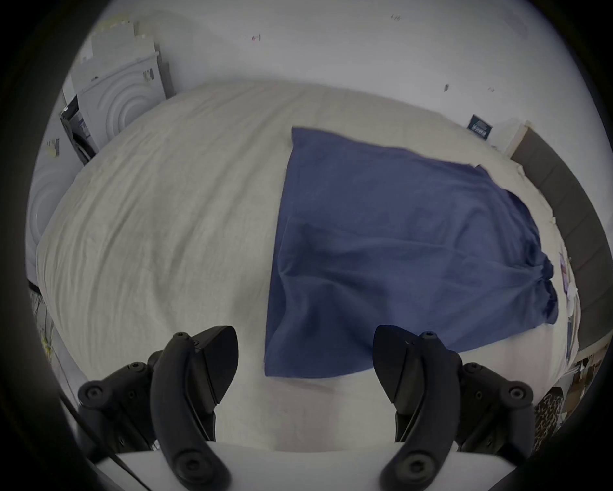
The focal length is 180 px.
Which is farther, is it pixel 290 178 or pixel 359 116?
pixel 359 116

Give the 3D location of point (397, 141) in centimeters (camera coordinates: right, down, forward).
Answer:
(19.7, -22.3, 32.6)

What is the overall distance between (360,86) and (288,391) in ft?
3.602

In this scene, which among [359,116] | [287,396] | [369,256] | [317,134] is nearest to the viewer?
[287,396]

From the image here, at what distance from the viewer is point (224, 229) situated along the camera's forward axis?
0.193m

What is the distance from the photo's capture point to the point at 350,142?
0.963ft

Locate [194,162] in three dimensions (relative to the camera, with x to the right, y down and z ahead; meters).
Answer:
(-0.188, -0.138, 0.252)

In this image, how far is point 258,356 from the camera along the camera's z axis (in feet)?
0.441

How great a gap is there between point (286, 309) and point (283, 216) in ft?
0.334

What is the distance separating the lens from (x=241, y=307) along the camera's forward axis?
0.154m

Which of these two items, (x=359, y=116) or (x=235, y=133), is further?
(x=359, y=116)

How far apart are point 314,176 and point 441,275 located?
0.680 ft

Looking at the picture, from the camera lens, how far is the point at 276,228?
197 mm

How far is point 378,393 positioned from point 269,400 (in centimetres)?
9.5

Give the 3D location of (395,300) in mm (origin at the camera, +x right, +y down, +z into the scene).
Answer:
(88, 54, 164)

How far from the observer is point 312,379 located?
128mm

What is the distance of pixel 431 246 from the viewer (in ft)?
0.652

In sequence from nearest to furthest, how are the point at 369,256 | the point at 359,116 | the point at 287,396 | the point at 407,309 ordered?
the point at 287,396 → the point at 407,309 → the point at 369,256 → the point at 359,116

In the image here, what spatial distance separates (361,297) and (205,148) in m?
0.344

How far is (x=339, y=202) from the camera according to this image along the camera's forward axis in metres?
0.221

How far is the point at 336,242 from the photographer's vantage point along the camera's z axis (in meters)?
0.193

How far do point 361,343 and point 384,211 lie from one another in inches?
6.23

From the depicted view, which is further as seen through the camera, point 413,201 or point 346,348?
point 413,201
